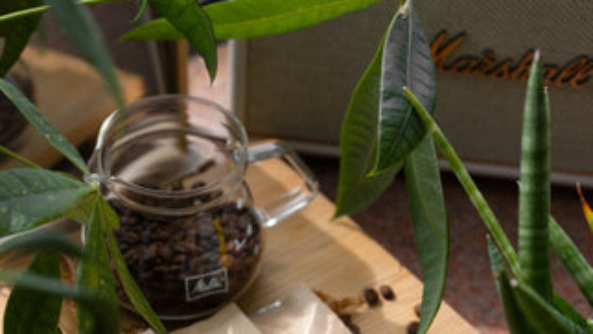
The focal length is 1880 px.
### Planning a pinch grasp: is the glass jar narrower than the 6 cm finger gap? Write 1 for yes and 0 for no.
0

